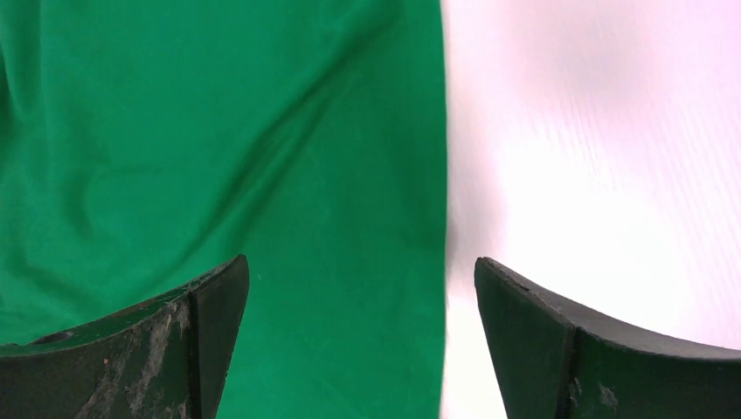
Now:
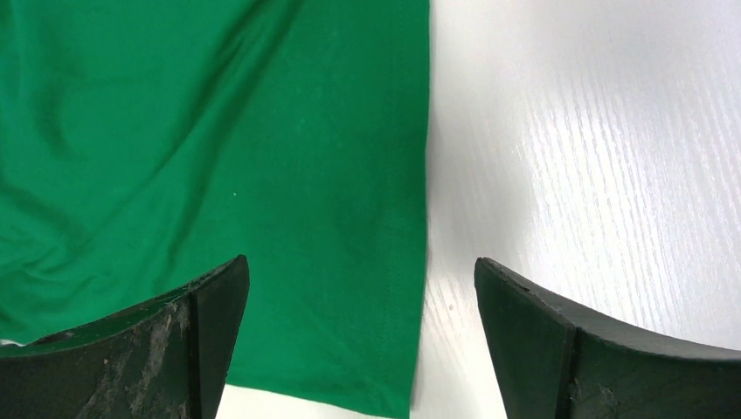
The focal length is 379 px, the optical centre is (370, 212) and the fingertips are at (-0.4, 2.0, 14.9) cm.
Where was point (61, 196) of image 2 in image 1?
[83, 275]
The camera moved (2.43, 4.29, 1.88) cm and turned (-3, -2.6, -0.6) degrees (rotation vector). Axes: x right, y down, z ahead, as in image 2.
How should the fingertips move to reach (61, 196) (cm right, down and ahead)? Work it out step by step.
Match in image 1: (83, 275)
Lens distortion: small
Corrected for the turn = (83, 275) rotated by (3, 2.6, 0.6) degrees = (111, 250)
Parallax in y = 250 - 196 = 54 px
Pixels from centre = 250 - 212 = 38 px
Depth = (focal length * move down - pixels from centre * move ahead) / parallax = (379 * 4.29 - 38 * 1.88) / 54 = (1625.91 - 71.44) / 54 = 1554.47 / 54 = 28.8 cm
Right of the camera: about -23.9 cm
Down from the camera: about -1.2 cm
Offset = (right, down, depth) - fingertips = (-23.9, -1.2, 28.8) - (-0.4, 2.0, 14.9) = (-23.5, -3.2, 13.9) cm
Would closing now pinch that exact spot? no
